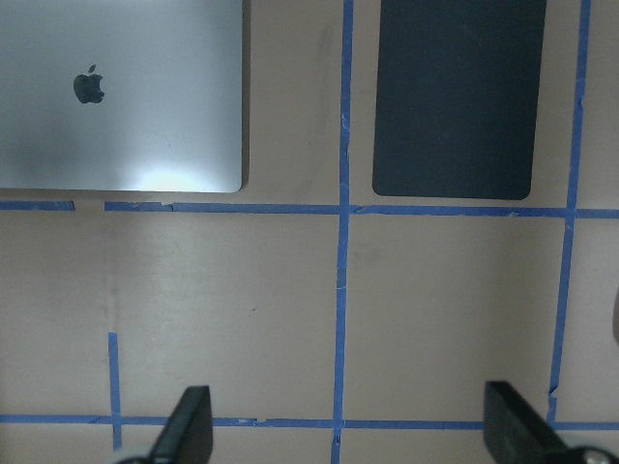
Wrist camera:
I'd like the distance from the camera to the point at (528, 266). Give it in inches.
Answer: Roughly 18.8 in from the viewpoint.
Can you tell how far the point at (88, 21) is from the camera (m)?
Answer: The camera is 0.438 m from the point at (88, 21).
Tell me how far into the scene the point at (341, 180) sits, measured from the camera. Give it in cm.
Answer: Its depth is about 46.6 cm.
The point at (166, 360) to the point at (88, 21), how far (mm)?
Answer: The distance is about 355 mm.
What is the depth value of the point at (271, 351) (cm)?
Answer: 49.0 cm from the camera.
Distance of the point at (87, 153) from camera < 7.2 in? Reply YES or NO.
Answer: NO
